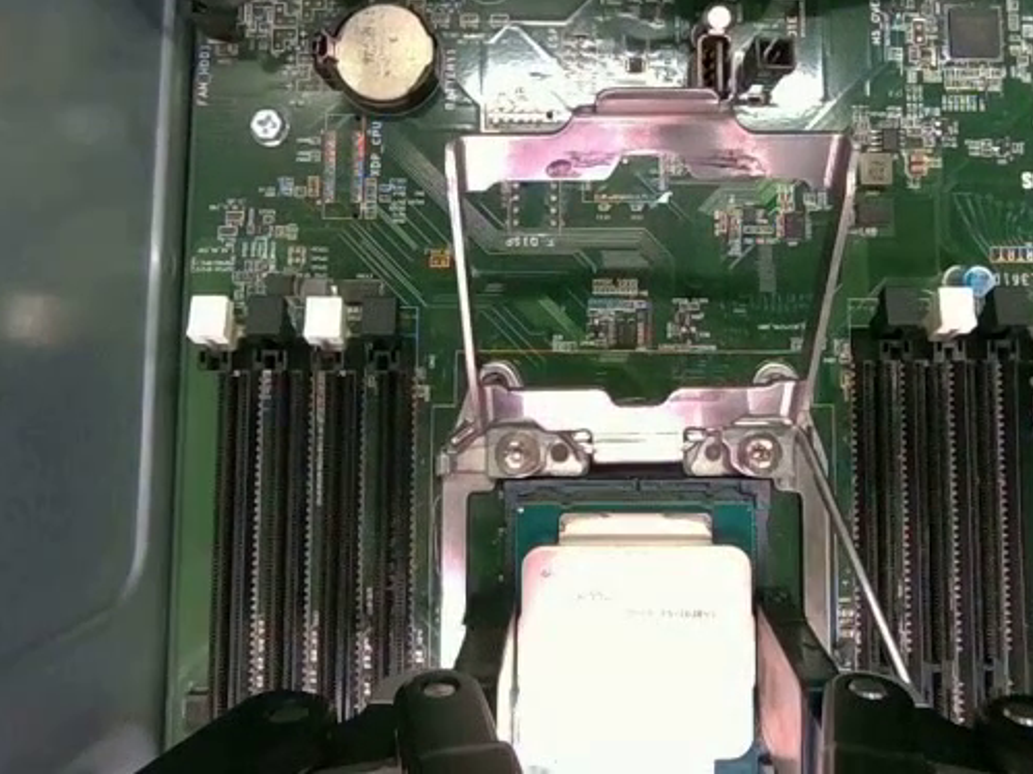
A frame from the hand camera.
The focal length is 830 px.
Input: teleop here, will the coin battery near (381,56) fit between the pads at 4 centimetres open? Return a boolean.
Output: true
